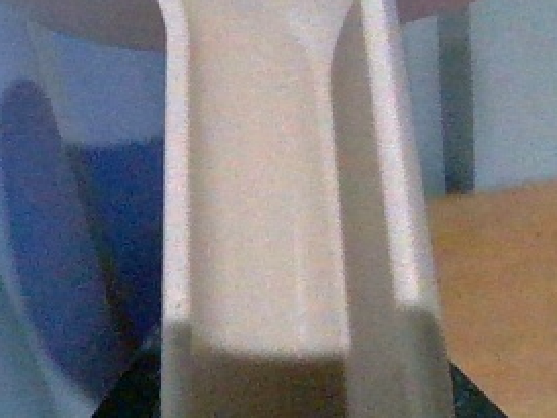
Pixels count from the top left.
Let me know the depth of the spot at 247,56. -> 111 mm.
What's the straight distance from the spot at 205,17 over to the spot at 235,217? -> 28 mm.
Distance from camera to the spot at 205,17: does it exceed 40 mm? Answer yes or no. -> Yes.
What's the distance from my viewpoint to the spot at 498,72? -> 563 mm.
